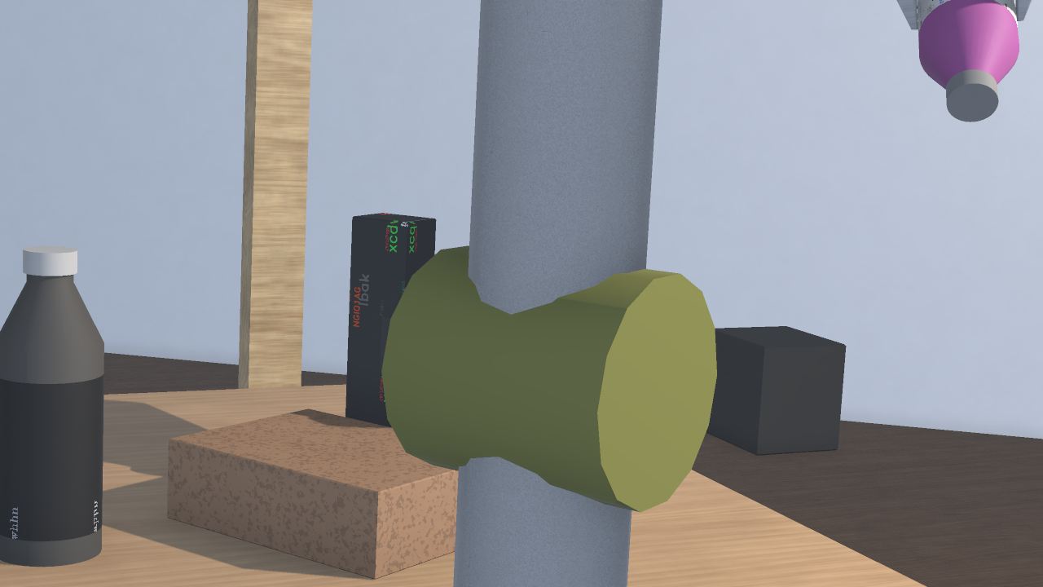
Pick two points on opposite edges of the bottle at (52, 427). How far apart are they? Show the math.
Physical size ≈ 18.2 cm
Edge pixels: (52, 246), (52, 566)
Size in pixels = 566 − 246 = 320 px
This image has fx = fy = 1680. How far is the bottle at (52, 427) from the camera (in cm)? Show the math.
Depth = focal length × physical size / size in pixels = 1680 × 18.2 / 320 = 95.5 cm
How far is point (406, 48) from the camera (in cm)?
465.0
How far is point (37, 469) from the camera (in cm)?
94.5
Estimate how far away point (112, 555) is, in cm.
98.0
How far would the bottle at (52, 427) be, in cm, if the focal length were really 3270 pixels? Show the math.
Depth = focal length × physical size / size in pixels = 3270 × 18.2 / 320 = 186.0 cm
